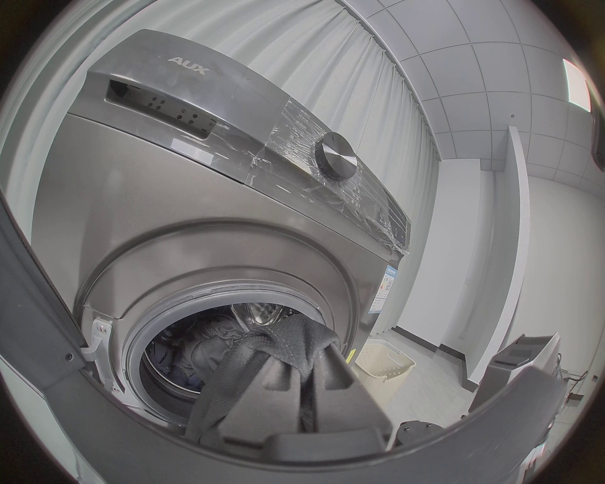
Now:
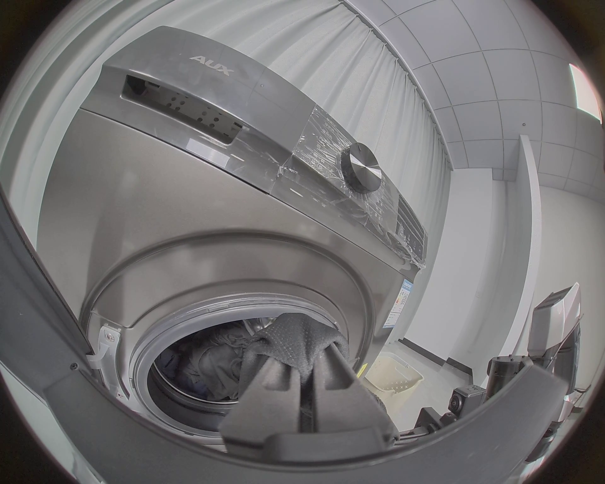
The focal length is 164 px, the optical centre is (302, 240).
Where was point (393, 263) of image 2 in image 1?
[374, 249]
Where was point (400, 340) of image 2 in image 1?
[393, 328]
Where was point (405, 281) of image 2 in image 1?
[388, 267]
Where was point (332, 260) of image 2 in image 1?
[311, 246]
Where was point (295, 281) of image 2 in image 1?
[274, 267]
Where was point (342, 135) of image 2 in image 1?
[317, 125]
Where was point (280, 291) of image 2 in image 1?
[261, 277]
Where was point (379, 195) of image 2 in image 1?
[356, 183]
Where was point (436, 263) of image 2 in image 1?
[425, 252]
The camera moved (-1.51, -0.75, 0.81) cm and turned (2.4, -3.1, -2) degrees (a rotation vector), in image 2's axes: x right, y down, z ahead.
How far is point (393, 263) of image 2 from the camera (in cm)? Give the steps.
Match in image 1: (374, 249)
Lens distortion: too large to triangulate
Depth ≈ 25.8 cm
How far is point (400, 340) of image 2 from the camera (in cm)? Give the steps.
Match in image 1: (393, 328)
Lens distortion: too large to triangulate
Depth ≈ 187.4 cm
